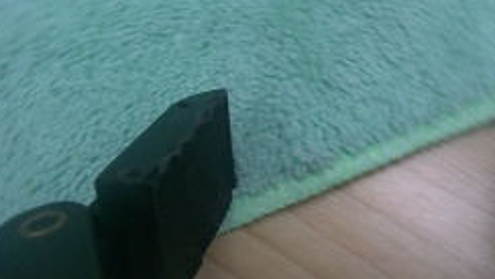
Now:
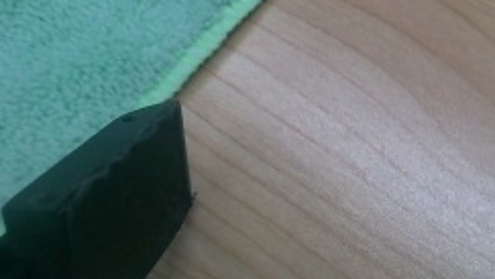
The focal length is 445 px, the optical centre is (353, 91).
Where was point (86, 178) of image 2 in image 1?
on the gripper
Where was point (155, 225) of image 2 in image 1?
on the gripper
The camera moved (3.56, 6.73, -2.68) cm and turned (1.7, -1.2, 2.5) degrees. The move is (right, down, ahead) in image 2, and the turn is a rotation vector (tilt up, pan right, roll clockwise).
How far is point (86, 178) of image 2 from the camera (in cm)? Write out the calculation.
In image 1: it moves with the camera, so can't triangulate
Estimated depth ≈ 6.0 cm
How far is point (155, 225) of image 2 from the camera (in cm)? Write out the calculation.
In image 1: it moves with the camera, so can't triangulate
Estimated depth ≈ 7.4 cm
